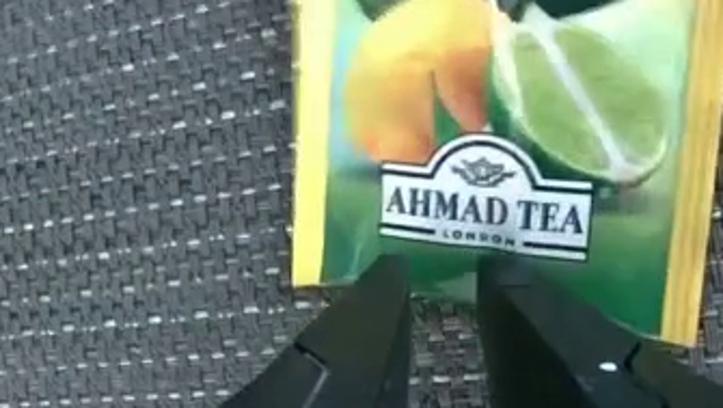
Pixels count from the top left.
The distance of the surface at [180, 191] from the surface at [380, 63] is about 2 in.
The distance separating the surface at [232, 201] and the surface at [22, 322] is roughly 2 in.
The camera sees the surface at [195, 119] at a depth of 5 in.
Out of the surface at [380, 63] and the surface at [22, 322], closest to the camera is the surface at [380, 63].
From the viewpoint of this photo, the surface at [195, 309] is 5 in away.
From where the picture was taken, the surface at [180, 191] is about 5 in away.
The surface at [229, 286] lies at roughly 5 in from the camera.
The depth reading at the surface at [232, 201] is 5 in.
